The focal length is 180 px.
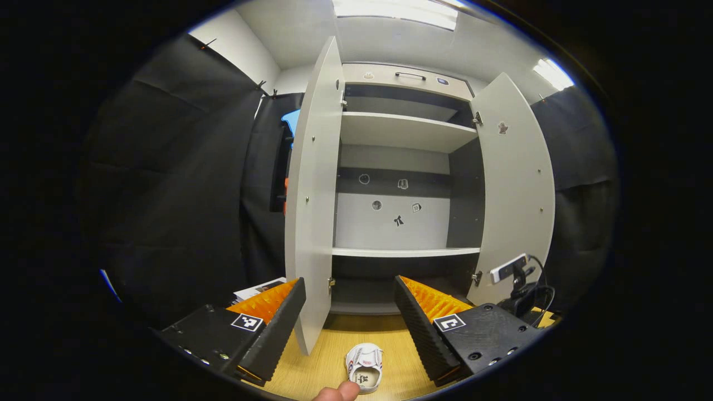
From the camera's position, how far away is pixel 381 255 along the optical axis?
0.41m

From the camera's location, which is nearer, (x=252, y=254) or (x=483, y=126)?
(x=483, y=126)

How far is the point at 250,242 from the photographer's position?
2.686 feet

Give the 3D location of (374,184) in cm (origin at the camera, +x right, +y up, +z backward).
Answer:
(7.5, 8.2, -70.1)

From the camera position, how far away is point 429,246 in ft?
2.27

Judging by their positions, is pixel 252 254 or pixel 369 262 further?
pixel 252 254

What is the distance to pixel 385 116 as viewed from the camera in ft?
1.51

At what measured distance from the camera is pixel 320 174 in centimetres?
28.1

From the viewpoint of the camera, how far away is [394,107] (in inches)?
23.18

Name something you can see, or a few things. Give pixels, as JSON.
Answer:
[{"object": "power strip", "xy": [509, 268]}, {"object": "cabinet", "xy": [401, 251]}, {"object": "white shoe", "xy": [364, 367]}]

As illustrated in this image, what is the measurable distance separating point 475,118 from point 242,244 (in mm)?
1189

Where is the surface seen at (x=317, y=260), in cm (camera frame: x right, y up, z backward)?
(-6.4, -11.3, -28.4)

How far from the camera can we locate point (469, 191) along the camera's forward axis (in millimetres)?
529

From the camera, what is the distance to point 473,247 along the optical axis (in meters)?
0.46

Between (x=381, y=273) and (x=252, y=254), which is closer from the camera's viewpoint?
(x=381, y=273)

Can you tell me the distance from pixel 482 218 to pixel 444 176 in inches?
12.23

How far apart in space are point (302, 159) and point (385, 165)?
0.55 meters

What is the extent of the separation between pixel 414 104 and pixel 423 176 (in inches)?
13.10
